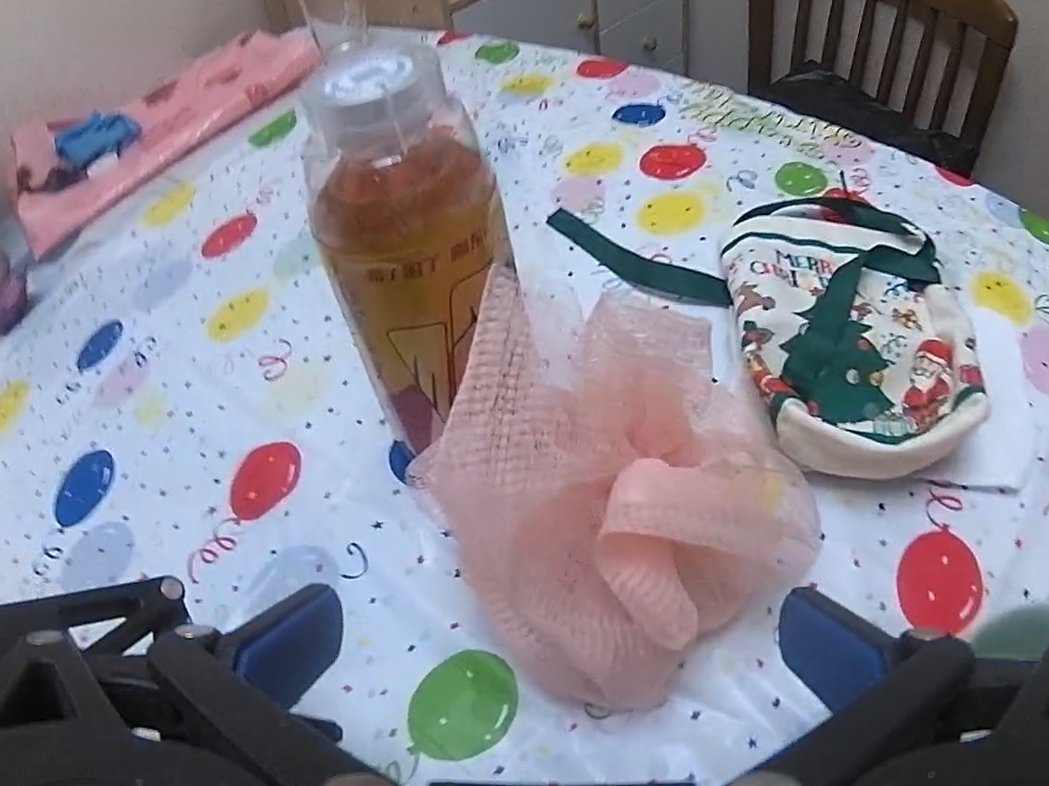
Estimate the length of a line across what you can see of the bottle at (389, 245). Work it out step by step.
Real span ≈ 6.0 cm
Edge pixels: (328, 271), (499, 200)
Span in pixels = √((499 − 328)² + (271 − 200)²) = 185 px
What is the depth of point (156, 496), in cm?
31.8
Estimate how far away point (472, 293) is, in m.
0.22
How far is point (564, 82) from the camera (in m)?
0.53
